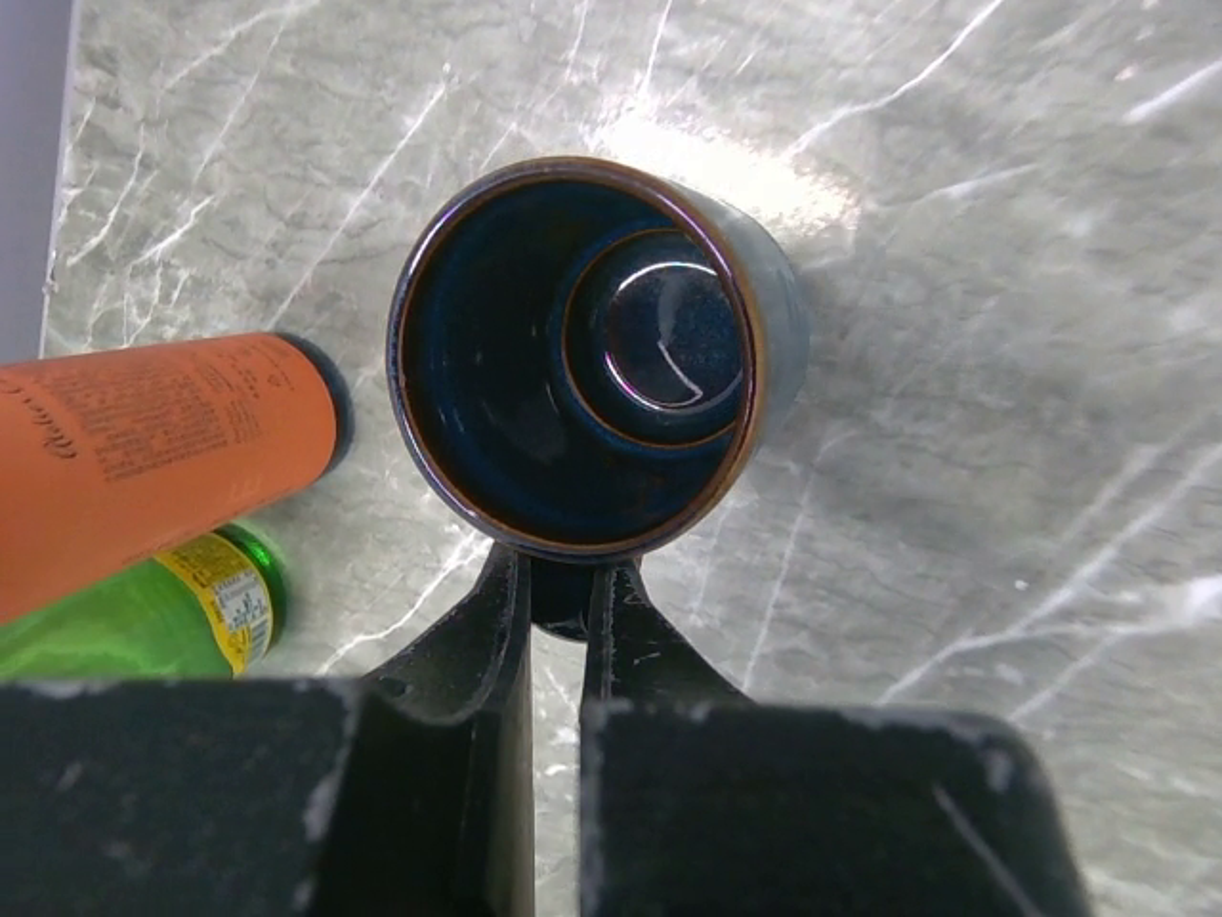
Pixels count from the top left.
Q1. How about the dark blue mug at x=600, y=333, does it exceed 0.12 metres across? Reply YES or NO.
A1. NO.

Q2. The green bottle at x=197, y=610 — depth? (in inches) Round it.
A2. Roughly 9 inches.

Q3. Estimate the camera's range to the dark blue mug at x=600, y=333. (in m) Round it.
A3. 0.17 metres or so.

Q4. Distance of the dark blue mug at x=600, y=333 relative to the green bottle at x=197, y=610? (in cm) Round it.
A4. They're about 17 centimetres apart.

